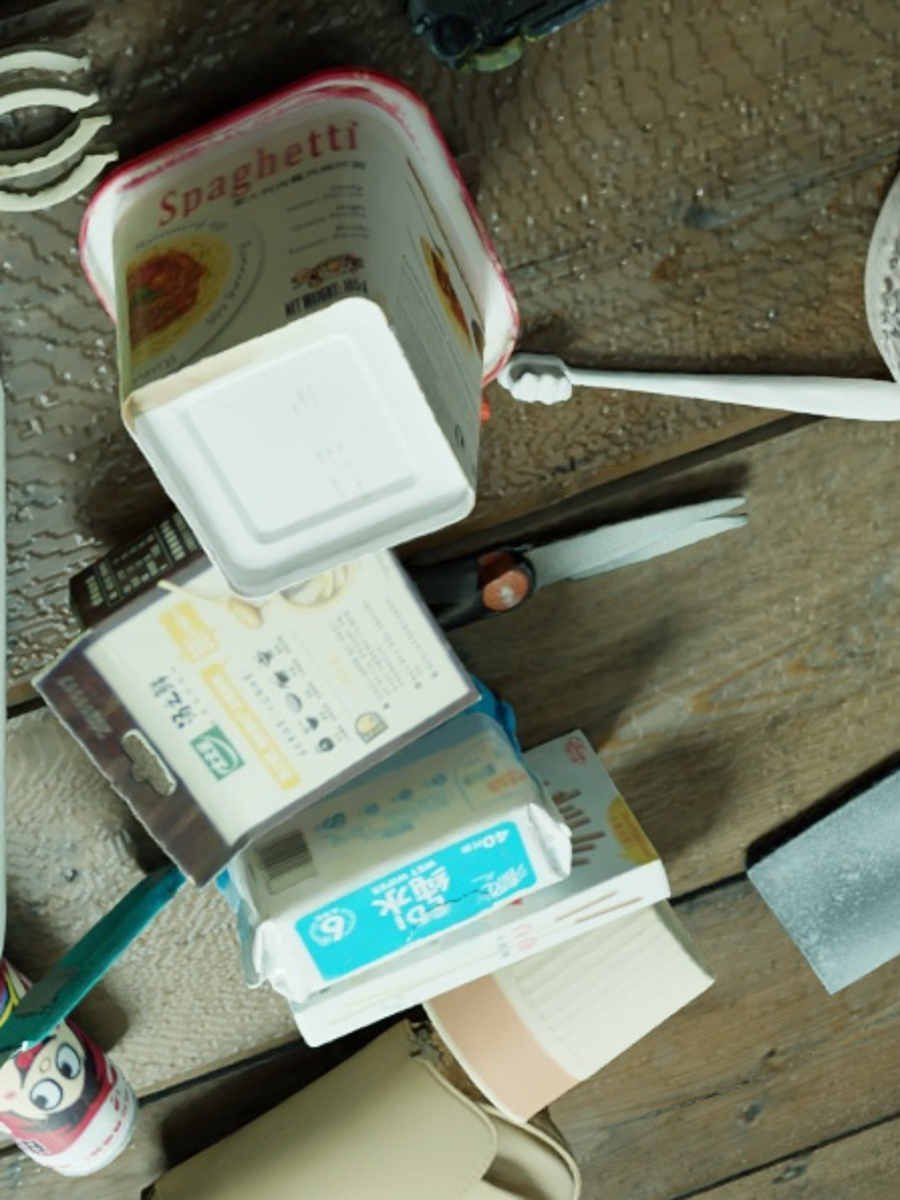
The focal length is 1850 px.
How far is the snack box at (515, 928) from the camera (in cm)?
75.1
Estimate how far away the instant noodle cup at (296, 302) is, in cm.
54.0
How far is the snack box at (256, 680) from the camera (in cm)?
64.9
